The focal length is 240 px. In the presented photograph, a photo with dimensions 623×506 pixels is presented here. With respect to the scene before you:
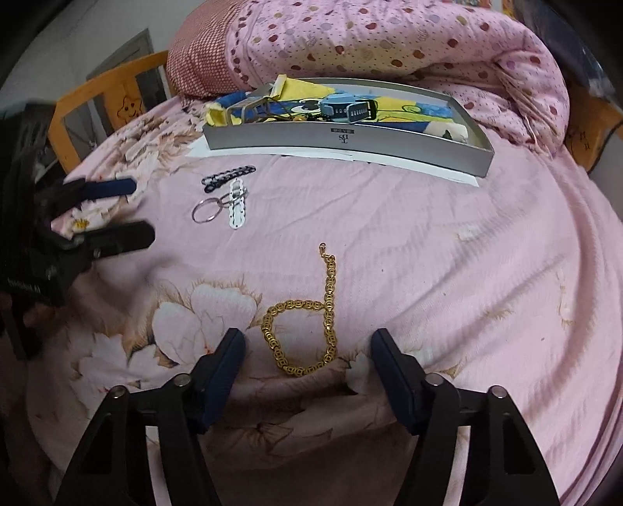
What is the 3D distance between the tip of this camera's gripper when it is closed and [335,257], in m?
0.051

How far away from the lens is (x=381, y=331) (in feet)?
0.352

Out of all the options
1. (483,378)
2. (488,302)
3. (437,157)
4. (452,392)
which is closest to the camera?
(452,392)

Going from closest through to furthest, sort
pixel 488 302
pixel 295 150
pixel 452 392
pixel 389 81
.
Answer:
1. pixel 452 392
2. pixel 488 302
3. pixel 295 150
4. pixel 389 81

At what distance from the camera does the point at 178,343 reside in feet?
0.395

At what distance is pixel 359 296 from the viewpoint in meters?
0.130

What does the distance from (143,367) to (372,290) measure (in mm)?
142

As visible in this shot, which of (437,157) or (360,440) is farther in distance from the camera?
(437,157)

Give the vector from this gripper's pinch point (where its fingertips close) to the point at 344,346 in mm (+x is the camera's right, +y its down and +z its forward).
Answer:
(17, 1, -16)

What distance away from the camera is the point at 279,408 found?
9.4 cm

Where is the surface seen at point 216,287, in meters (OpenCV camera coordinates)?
(-0.056, 0.010, 0.141)

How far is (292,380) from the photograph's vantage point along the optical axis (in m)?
0.104

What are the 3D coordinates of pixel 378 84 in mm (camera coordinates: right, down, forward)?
(130, -342, 326)

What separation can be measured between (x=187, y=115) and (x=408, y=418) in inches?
24.44

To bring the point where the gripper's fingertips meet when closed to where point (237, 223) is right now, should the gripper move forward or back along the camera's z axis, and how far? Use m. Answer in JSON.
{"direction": "forward", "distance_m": 0.047}

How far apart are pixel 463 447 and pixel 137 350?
187mm

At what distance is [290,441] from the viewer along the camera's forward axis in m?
0.083

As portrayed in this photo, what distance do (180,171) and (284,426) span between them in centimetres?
27.8

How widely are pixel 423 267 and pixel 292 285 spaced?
0.080 m

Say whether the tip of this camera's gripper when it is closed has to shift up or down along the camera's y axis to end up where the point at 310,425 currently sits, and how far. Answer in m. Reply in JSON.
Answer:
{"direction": "down", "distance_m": 0.029}

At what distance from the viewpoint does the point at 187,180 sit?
22.5 cm

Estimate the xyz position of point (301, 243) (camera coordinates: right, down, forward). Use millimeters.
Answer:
(-4, -18, 157)

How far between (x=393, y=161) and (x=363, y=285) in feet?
0.503

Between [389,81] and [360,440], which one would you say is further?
[389,81]

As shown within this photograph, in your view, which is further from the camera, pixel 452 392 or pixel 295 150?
pixel 295 150

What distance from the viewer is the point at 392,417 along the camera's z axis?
8.7 cm

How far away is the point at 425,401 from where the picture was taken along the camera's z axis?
6.4cm
